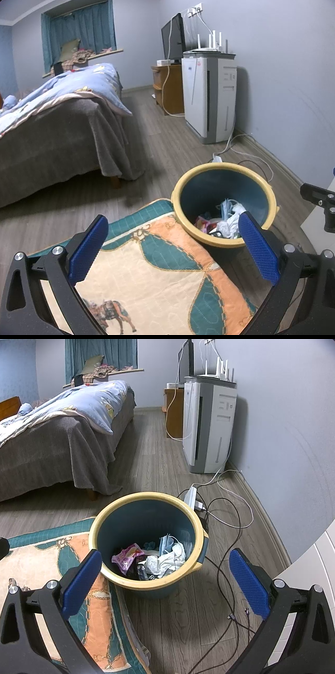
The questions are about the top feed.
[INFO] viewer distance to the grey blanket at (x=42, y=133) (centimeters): 55.0
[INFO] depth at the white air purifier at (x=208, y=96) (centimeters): 85.3
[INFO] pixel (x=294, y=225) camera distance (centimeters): 49.9
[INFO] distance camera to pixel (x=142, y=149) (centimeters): 107.6
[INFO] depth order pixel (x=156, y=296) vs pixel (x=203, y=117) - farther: pixel (x=203, y=117)
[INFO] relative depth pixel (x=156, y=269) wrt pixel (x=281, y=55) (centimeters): -20.6
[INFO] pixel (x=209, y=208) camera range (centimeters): 54.4
